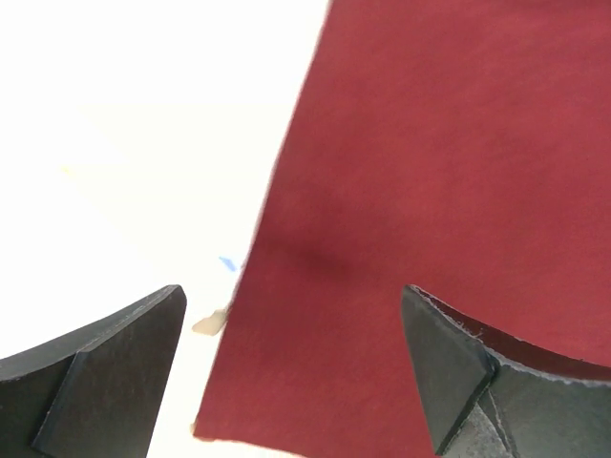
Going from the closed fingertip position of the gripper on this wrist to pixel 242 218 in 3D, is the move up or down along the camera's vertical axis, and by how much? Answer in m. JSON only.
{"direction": "up", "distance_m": 0.032}

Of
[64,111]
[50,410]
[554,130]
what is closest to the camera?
[50,410]

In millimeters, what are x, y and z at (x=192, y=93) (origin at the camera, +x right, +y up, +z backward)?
(-61, 71, -188)

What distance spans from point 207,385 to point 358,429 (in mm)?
94

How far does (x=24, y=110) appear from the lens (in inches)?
7.21

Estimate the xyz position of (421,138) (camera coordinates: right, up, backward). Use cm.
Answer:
(5.9, 5.0, -20.0)

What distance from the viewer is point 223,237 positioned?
0.200 metres

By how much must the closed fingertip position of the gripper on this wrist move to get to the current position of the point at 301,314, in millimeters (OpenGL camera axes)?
(2, -22, -62)

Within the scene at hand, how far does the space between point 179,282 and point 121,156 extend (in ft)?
0.236

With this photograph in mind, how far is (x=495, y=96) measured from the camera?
0.199m

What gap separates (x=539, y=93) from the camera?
0.201 metres

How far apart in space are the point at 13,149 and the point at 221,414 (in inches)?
7.08

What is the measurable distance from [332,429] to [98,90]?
0.227 m

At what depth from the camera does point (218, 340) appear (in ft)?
0.684

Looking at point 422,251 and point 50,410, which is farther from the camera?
point 422,251

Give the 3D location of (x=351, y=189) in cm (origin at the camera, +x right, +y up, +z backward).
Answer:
(2.2, 2.3, -20.1)

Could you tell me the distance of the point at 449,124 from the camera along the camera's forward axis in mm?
200

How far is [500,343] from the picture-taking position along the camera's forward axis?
0.086 m

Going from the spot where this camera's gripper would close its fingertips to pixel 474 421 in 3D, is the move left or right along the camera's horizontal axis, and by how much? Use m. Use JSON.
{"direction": "right", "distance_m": 0.045}

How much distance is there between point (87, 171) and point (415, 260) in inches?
7.15

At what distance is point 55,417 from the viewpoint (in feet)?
0.236

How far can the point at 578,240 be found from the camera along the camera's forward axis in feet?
0.707

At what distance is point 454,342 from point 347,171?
0.123 m

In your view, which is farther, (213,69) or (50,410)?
(213,69)

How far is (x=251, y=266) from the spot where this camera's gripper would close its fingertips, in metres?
0.061

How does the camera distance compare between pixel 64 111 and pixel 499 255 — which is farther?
pixel 499 255

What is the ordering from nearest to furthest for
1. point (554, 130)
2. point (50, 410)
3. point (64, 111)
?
point (50, 410), point (64, 111), point (554, 130)
